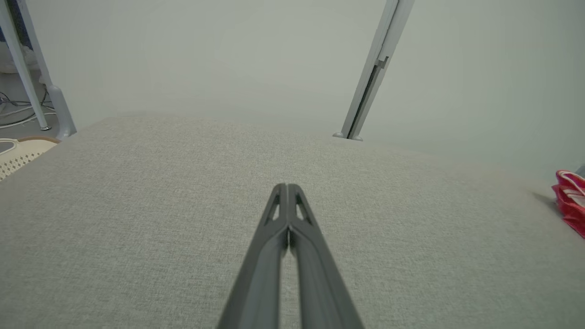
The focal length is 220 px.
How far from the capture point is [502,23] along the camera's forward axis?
61.0cm

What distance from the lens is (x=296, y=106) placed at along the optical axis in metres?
0.766

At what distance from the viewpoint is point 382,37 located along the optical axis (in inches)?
25.57

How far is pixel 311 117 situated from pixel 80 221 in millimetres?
690

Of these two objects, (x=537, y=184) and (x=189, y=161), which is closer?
(x=189, y=161)

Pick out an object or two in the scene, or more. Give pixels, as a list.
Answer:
- garment (570, 200)

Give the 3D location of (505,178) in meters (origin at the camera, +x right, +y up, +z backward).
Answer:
(0.474, -0.012, -0.485)

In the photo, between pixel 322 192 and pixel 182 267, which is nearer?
pixel 182 267

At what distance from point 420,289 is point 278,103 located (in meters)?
0.674

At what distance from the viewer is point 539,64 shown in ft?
2.187

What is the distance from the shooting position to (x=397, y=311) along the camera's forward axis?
19.3 centimetres

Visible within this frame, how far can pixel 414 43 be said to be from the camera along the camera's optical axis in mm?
650

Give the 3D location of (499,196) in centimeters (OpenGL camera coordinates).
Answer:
(37.5, -4.3, -39.4)

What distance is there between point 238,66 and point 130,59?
1.106ft

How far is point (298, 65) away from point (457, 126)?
611 mm

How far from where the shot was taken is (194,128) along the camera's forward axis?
0.394 metres

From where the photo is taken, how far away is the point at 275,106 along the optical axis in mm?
765

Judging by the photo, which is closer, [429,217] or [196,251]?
[196,251]
